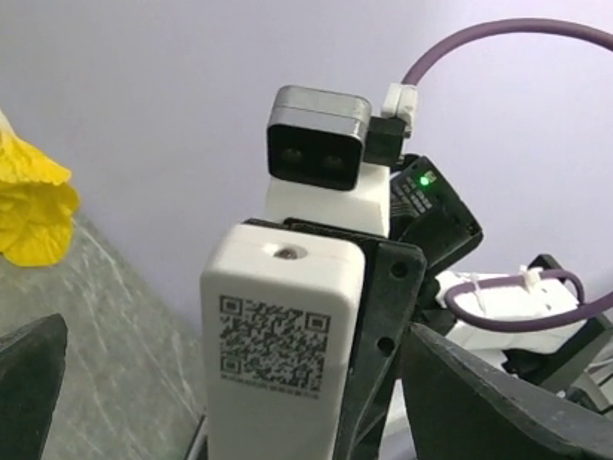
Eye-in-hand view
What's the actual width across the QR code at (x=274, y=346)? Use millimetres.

24 millimetres.

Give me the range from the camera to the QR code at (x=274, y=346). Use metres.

0.131 metres.

